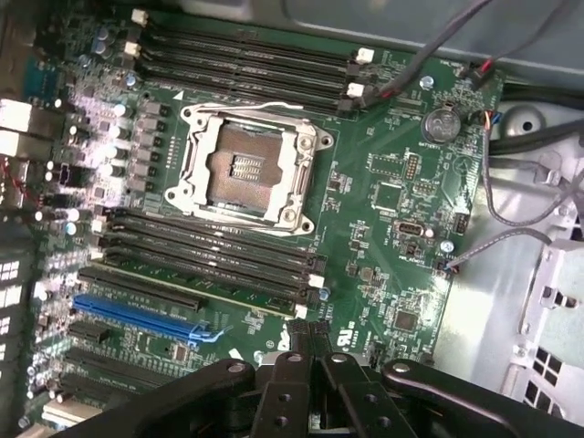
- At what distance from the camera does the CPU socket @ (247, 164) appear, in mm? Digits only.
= 234
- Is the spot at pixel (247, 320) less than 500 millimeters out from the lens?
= Yes.
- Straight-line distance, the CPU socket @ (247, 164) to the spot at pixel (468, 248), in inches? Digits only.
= 5.9
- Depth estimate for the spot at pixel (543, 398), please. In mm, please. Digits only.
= 206
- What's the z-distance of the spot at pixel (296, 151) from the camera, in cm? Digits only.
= 22.5
